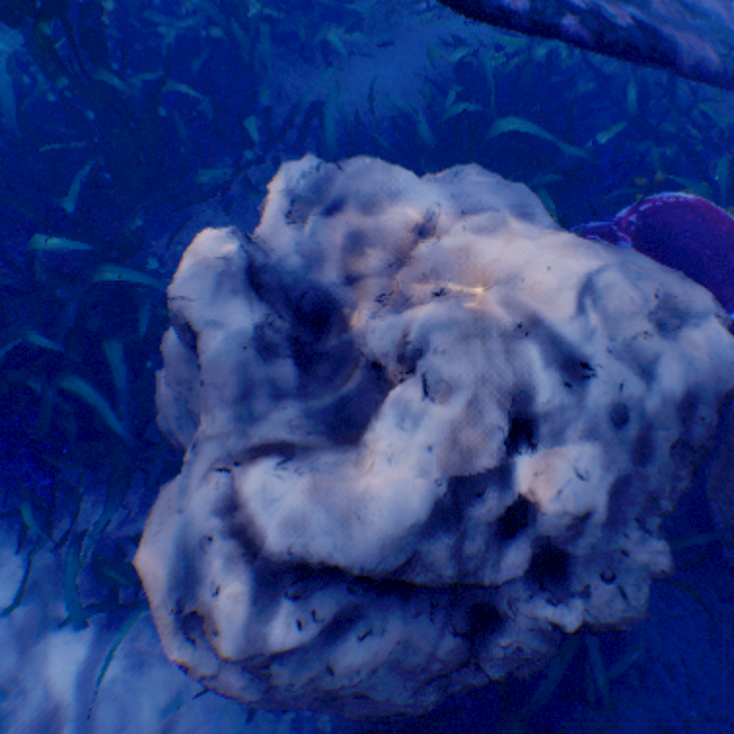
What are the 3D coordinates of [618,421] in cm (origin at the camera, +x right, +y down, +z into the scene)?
(108, 23, 259)

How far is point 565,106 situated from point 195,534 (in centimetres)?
478

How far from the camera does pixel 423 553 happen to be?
102 inches

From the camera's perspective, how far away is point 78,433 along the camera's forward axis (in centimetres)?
518

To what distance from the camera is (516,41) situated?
5.35 metres

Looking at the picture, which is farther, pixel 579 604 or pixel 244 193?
pixel 244 193

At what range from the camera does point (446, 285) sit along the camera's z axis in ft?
10.5

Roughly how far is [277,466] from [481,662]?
1.40 m

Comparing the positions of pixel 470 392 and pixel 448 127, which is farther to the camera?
pixel 448 127

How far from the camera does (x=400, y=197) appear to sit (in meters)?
3.97

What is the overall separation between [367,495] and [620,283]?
60.2 inches

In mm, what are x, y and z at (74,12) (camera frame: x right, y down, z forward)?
(-2505, -3093, 5471)

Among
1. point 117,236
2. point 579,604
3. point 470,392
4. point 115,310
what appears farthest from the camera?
point 117,236

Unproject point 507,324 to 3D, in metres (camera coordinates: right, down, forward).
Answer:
(0.63, -0.20, 2.73)

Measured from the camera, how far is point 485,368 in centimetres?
257

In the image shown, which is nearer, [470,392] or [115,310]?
[470,392]

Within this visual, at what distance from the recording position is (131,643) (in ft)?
15.7

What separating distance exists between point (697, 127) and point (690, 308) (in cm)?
340

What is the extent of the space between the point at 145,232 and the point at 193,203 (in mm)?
436

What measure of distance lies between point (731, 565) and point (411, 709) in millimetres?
2331

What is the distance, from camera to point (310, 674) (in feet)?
9.27

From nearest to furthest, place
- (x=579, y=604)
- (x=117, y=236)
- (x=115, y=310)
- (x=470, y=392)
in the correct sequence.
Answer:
(x=470, y=392), (x=579, y=604), (x=115, y=310), (x=117, y=236)

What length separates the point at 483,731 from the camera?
13.1 feet
